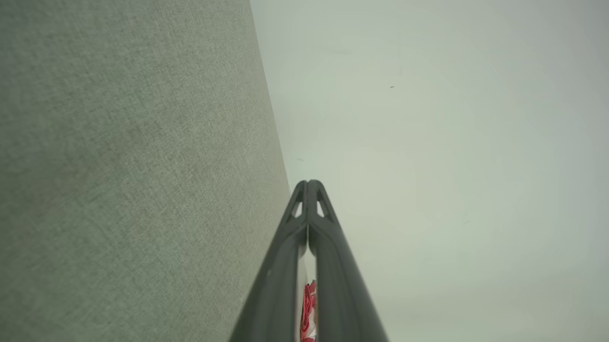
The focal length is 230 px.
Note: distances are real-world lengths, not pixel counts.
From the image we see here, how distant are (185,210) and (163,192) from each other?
2.7cm

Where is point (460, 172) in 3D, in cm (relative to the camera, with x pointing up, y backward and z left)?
(2.5, -66.0, -45.2)

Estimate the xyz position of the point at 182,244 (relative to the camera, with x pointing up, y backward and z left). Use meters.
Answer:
(-0.053, -0.187, 0.101)

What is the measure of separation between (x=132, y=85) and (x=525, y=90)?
74.3 centimetres

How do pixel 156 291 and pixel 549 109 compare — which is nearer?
pixel 156 291

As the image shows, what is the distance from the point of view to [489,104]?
0.559 meters

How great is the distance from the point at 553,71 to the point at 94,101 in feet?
2.566

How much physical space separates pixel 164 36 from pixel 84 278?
0.583ft

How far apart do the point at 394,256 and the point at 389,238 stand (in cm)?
9.9

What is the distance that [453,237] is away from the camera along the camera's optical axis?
0.769m

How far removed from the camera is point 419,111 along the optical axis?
1.920ft

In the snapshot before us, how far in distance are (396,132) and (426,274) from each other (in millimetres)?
579

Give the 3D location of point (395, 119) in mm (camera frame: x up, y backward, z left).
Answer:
(161, -599, -234)

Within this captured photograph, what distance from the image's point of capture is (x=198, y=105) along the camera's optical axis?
0.702 ft

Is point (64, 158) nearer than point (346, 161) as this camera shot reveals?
Yes

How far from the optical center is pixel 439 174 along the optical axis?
0.668m

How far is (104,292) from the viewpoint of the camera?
126mm

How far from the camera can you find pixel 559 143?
537 mm

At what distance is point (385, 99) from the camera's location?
0.575 meters

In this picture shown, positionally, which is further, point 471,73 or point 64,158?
point 471,73

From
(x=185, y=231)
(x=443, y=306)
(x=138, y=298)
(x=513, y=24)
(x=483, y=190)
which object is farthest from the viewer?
(x=443, y=306)

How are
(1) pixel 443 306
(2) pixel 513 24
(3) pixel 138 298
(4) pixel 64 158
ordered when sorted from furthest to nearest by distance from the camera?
(1) pixel 443 306 → (2) pixel 513 24 → (3) pixel 138 298 → (4) pixel 64 158

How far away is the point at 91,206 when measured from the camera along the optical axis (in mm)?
121
